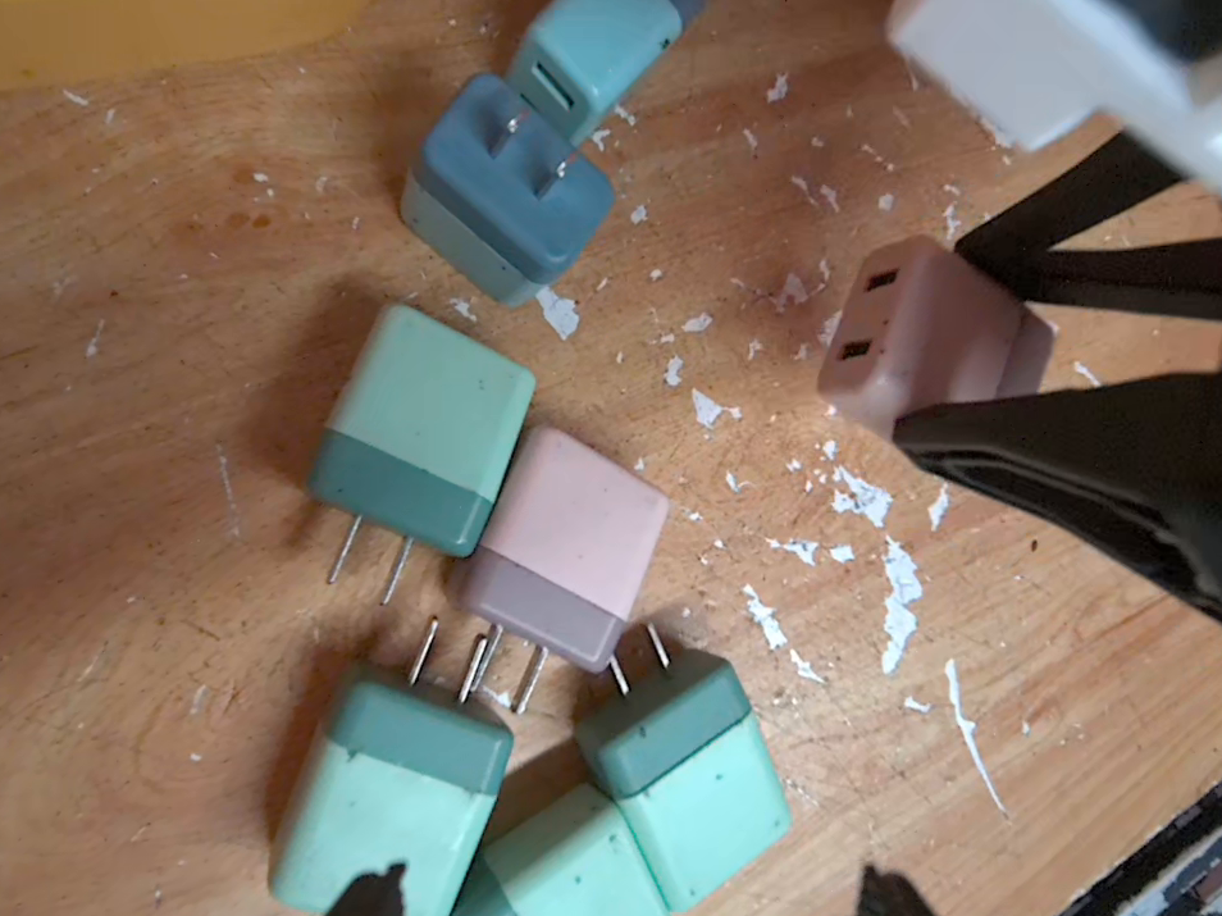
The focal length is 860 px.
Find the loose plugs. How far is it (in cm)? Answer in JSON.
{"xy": [422, 427], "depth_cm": 19.7}
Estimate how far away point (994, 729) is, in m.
0.282
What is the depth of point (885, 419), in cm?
19.7
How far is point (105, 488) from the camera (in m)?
0.195
